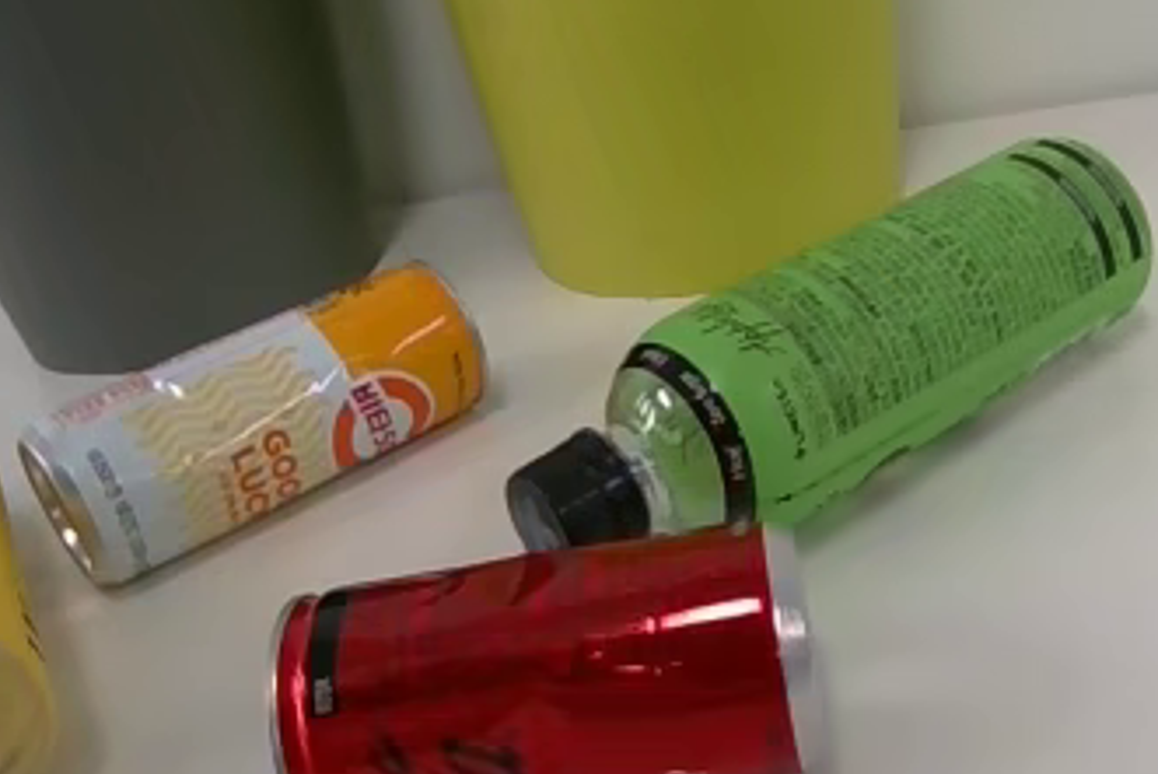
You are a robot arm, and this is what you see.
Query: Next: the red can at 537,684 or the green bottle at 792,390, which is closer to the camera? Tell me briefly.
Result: Going with the red can.
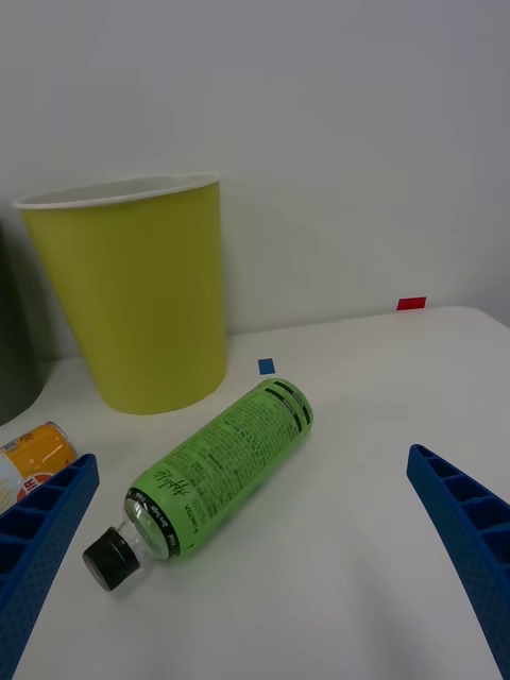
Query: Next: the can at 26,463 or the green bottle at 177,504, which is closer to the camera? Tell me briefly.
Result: Going with the green bottle.
